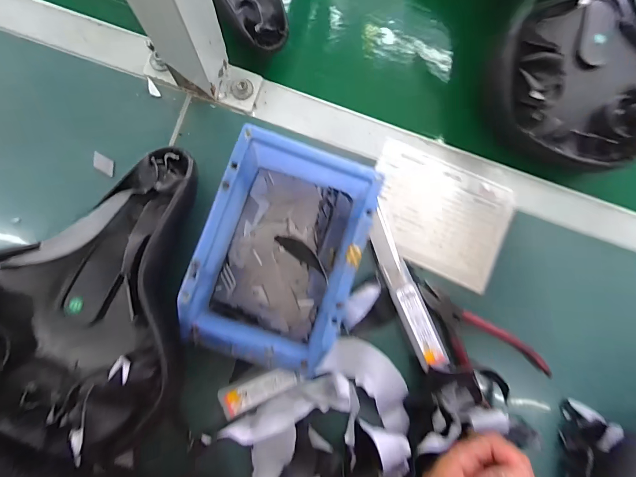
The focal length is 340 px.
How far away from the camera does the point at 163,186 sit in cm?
28.3

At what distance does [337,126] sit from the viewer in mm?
344

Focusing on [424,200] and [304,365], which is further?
[424,200]

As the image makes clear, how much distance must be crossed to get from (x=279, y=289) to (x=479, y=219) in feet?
0.705

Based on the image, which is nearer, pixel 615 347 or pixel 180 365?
pixel 180 365

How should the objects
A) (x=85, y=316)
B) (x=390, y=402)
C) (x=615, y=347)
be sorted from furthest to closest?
(x=615, y=347)
(x=390, y=402)
(x=85, y=316)

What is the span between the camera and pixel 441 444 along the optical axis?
0.296 metres

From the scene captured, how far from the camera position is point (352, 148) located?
0.344 m

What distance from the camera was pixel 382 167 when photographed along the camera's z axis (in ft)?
1.125

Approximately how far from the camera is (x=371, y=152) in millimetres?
344

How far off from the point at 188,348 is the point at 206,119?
0.212 meters

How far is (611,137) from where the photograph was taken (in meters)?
0.332

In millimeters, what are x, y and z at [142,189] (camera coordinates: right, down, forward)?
(-143, -40, 278)

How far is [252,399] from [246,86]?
0.963 feet

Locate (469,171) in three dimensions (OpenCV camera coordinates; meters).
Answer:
(0.157, -0.069, 0.353)

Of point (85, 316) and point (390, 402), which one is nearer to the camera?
point (85, 316)

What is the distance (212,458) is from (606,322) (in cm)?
43.4

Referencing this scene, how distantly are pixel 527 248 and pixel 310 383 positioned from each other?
26.3 centimetres

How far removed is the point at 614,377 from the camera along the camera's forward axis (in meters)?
0.368

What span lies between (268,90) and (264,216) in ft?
0.424

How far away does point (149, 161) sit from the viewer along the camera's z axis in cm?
28.4

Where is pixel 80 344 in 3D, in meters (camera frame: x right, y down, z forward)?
(-0.184, 0.082, 0.263)

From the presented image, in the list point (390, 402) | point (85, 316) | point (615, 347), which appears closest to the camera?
point (85, 316)
